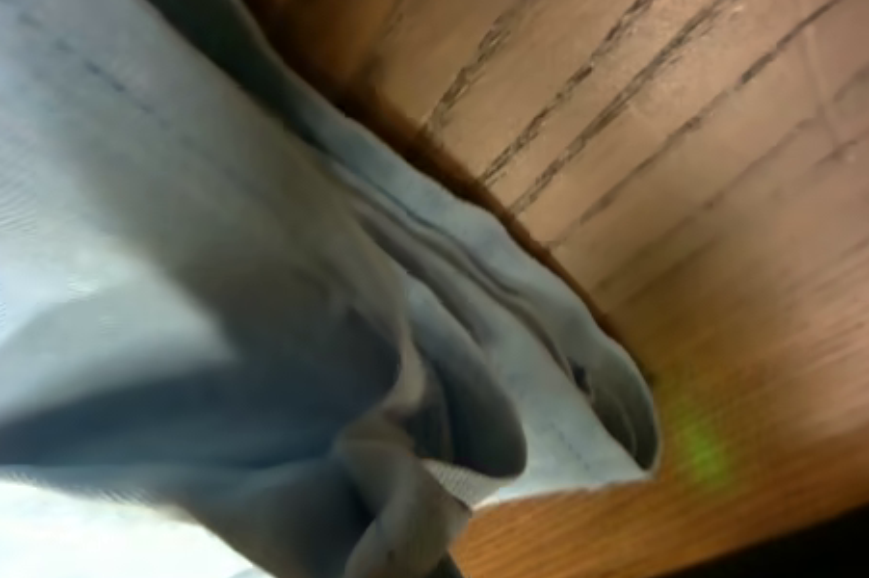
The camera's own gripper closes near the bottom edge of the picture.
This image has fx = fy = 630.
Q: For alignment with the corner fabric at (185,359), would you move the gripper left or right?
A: left
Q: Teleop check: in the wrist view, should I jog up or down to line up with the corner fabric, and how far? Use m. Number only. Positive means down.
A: -0.023
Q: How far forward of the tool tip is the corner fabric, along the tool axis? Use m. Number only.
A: 0.025
